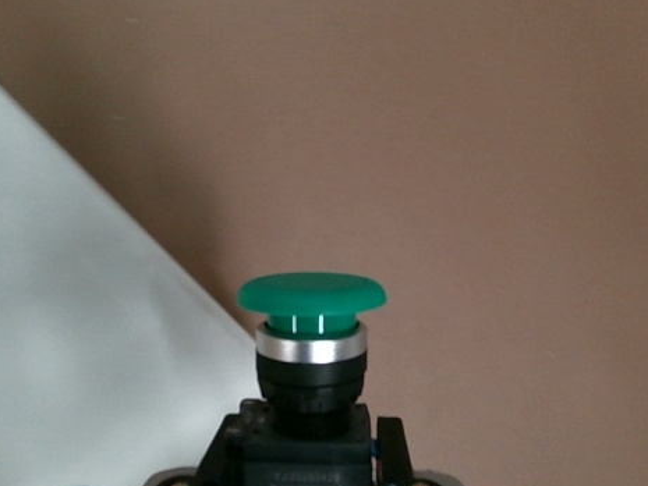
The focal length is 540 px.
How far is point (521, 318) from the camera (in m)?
0.383
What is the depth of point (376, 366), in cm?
36.4
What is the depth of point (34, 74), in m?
0.329
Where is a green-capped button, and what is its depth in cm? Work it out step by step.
Location: (310, 305)
Opposite edges: (240, 304), (382, 304)
Span in pixels = 382 - 240 = 142 px
Real span ≈ 3.6 cm
Distance from the camera = focal length × real span / span in pixels = 540 × 3.6 / 142 = 13.7 cm
